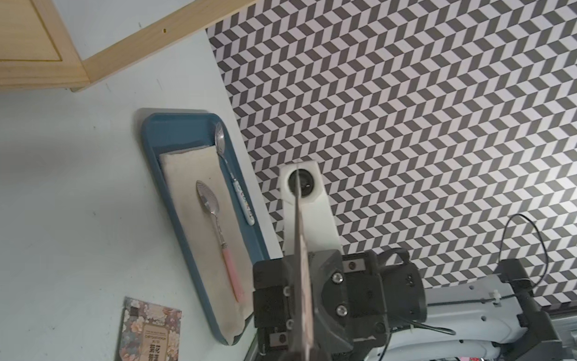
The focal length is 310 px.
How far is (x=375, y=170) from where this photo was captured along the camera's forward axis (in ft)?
2.26

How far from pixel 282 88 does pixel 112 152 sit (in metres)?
0.42

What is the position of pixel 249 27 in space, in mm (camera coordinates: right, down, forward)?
(-80, -305, 664)

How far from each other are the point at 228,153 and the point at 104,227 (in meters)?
0.32

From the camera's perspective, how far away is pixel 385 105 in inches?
25.67

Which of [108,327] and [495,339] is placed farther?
[495,339]

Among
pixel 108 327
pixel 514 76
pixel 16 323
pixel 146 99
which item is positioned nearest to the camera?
pixel 16 323

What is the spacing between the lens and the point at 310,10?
0.63 m

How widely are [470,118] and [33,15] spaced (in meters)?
0.68

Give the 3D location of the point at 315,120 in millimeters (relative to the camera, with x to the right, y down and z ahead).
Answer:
(62, -123, 688)

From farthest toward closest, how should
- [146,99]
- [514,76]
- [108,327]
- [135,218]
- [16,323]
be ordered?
[514,76]
[146,99]
[135,218]
[108,327]
[16,323]

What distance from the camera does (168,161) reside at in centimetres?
40.8

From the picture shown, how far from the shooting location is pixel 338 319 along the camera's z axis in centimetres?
22.5

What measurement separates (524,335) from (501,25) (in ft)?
1.65

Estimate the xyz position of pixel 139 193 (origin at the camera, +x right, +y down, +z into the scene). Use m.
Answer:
(-0.173, 0.015, 0.365)

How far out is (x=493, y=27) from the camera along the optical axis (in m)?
0.58

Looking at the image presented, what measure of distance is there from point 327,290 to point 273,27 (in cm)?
57.1

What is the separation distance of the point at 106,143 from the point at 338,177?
1.602ft

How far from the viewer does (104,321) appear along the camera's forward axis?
282 millimetres

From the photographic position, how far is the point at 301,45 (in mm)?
654

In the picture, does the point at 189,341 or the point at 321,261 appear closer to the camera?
the point at 321,261

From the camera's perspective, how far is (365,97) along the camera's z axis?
2.151 feet

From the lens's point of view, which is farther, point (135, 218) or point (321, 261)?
point (135, 218)
